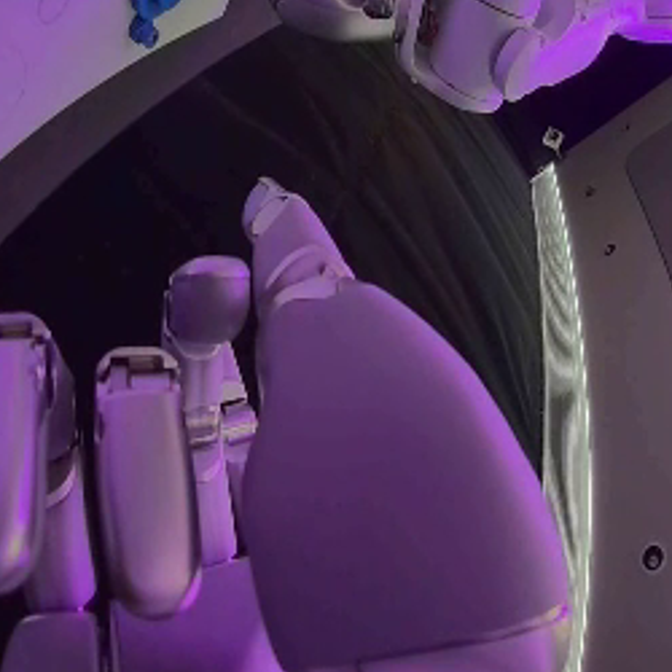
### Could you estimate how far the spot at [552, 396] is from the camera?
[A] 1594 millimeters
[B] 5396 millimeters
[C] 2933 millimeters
[A] 1594 millimeters

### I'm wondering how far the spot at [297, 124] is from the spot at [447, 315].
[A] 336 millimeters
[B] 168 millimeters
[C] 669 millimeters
[C] 669 millimeters

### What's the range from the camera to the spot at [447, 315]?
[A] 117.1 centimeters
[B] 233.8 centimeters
[A] 117.1 centimeters

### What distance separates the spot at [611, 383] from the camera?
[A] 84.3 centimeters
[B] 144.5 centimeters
[B] 144.5 centimeters

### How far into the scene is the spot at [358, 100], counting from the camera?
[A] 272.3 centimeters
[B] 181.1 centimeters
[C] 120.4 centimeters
[C] 120.4 centimeters

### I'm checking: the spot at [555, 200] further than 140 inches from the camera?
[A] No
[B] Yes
[A] No

